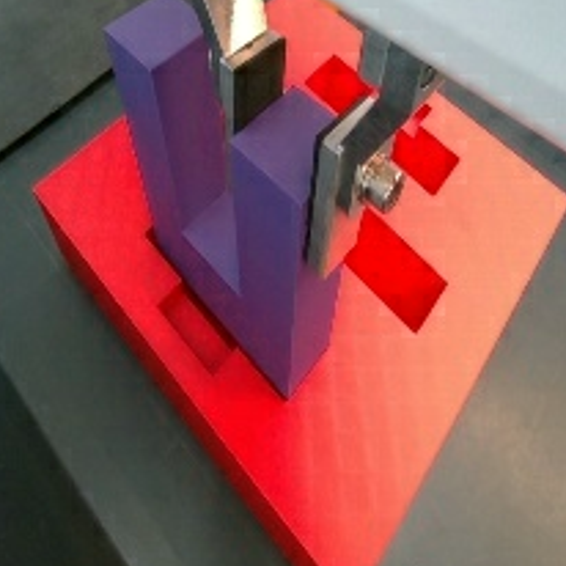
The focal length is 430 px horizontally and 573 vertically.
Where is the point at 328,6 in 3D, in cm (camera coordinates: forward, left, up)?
(33.0, -3.4, 15.7)

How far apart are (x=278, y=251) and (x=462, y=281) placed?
0.14 meters

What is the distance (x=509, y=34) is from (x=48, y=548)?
0.20 metres

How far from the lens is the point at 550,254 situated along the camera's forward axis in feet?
1.06

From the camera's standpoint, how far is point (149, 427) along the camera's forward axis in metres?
0.24

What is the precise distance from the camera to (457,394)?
213 millimetres

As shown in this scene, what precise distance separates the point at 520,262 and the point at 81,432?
26.0 centimetres

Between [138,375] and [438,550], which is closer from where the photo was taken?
[438,550]

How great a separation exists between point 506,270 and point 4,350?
0.974 feet

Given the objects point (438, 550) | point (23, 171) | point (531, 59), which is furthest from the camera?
point (23, 171)

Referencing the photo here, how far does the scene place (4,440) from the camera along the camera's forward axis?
0.20m

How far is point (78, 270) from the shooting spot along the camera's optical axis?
0.846 ft

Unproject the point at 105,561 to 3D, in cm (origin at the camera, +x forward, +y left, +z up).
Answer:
(20.0, 8.6, -10.1)

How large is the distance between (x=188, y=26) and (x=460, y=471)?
0.23 metres

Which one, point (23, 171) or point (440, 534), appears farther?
point (23, 171)

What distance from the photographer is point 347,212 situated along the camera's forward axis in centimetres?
12.4

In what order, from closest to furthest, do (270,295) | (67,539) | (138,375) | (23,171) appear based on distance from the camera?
(270,295), (67,539), (138,375), (23,171)

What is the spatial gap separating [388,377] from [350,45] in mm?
192

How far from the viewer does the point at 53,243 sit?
0.28 metres

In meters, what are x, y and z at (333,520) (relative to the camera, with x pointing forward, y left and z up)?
(0.183, -0.022, -0.076)

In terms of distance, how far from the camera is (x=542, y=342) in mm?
292

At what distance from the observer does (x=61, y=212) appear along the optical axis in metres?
0.23

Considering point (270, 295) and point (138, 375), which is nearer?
point (270, 295)
